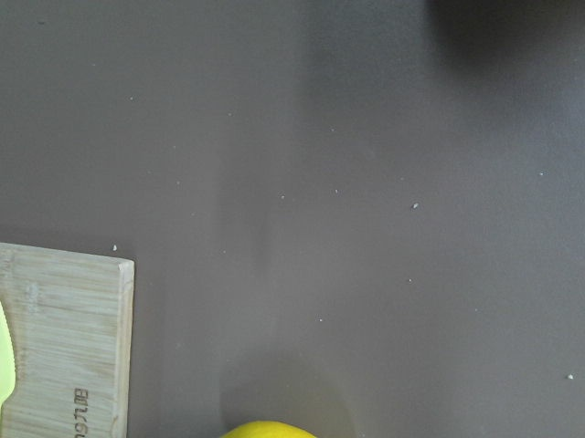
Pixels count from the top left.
The z-distance from the camera to the surface at (178, 159) is 10.7 in.
The distance between the lens and the surface at (69, 399) is 10.9 in.
The distance between the lens and the surface at (67, 152) is 11.3 in.
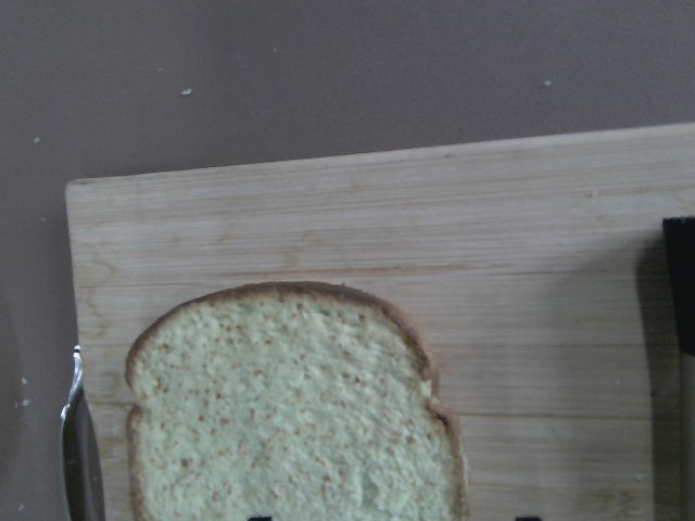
The z-distance from the camera to the surface at (375, 414) is 6.0 in.
The distance between the lens and the surface at (553, 380) is 6.2 in.
The distance between the lens and the surface at (95, 207) is 7.5 in.
